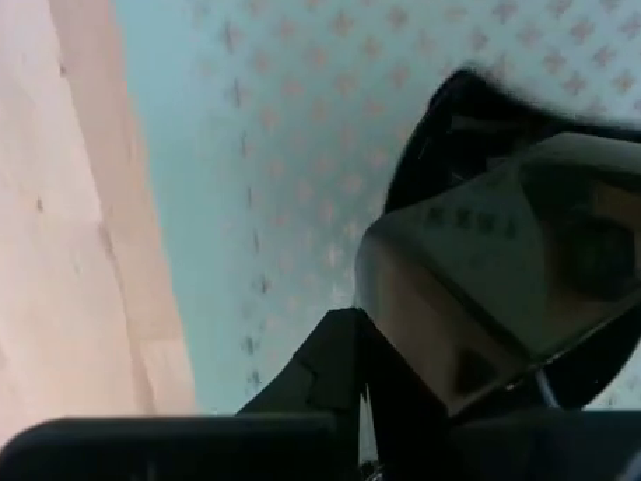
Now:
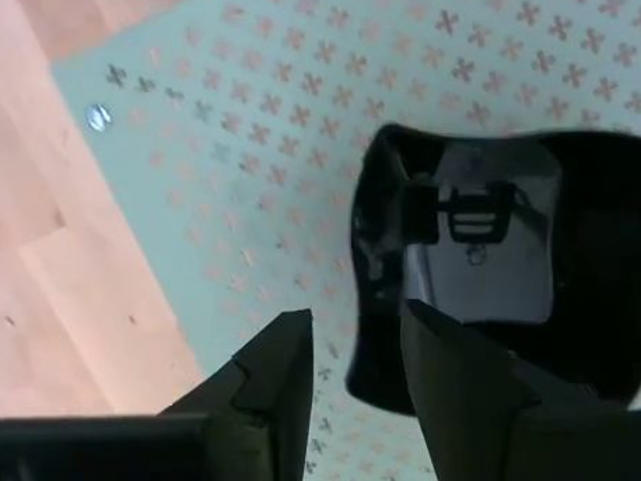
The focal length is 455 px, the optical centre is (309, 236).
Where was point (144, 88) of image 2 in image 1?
out of view
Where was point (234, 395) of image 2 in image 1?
on the gripper
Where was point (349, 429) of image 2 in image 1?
hidden
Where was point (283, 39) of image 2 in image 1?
out of view
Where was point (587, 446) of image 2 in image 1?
on the gripper
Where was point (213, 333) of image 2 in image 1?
[203, 243]
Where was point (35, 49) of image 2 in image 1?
out of view
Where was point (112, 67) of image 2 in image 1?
out of view
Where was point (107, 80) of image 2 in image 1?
out of view
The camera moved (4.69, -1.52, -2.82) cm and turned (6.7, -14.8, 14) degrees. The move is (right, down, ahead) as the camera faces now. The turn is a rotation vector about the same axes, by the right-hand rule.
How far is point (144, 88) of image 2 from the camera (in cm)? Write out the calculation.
In image 1: out of view, so can't triangulate
Estimated depth ~ 16.2 cm
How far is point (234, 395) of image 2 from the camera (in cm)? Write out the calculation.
In image 1: it moves with the camera, so can't triangulate
Estimated depth ~ 6.3 cm
